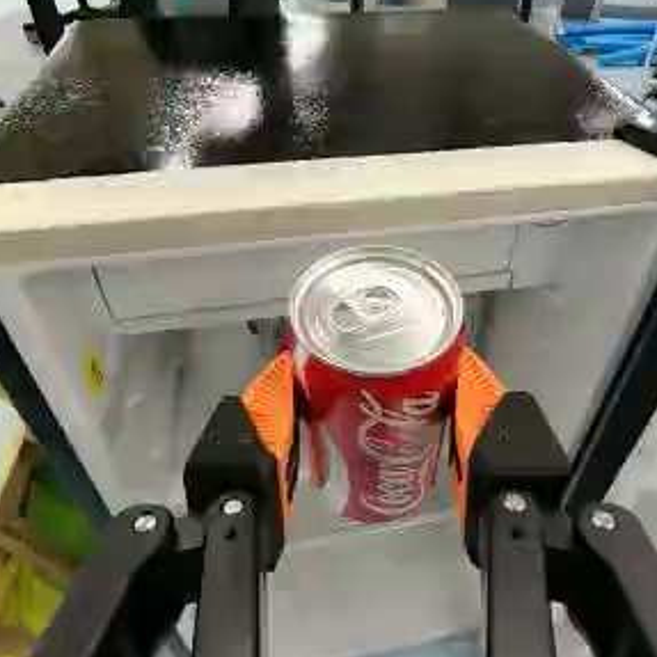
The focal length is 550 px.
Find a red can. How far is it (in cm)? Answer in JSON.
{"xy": [376, 312], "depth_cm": 18.0}
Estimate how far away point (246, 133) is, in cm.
37.3
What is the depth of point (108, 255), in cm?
29.8
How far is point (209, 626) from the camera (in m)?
0.101
